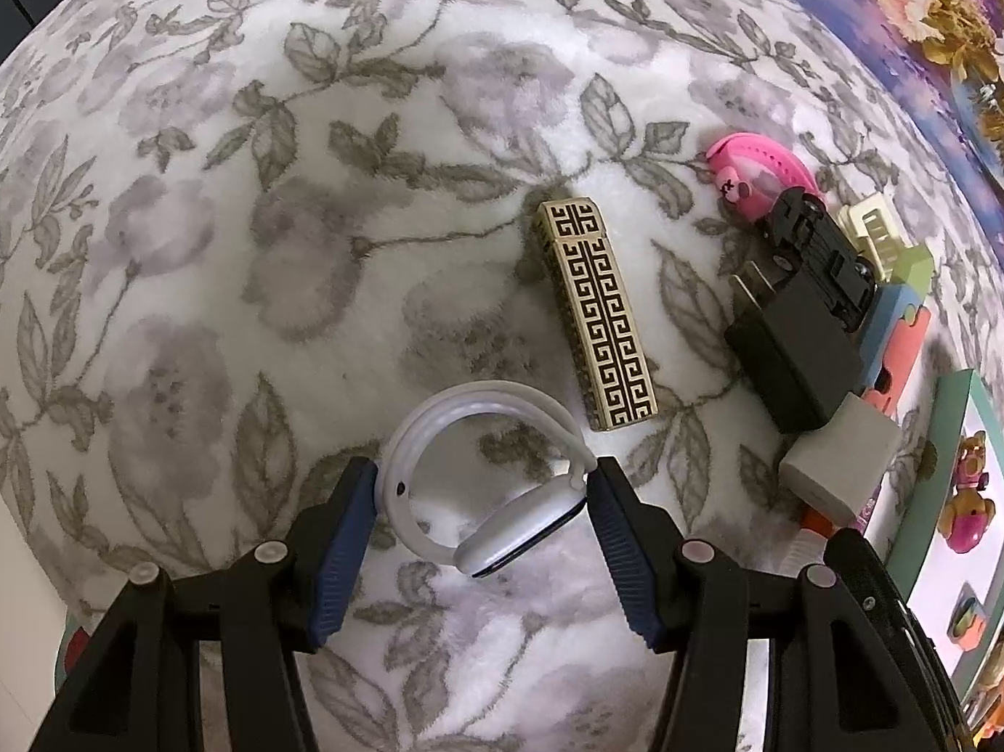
Would the beige patterned block go between two walls 40 mm apart?
Answer: Yes.
What is the Euclidean distance between the beige patterned block located at 580,258 and the floral cloth located at 232,212, in mm?
Answer: 134 mm.
What's the depth of the beige patterned block in this frame, in mm?
Answer: 145 mm.
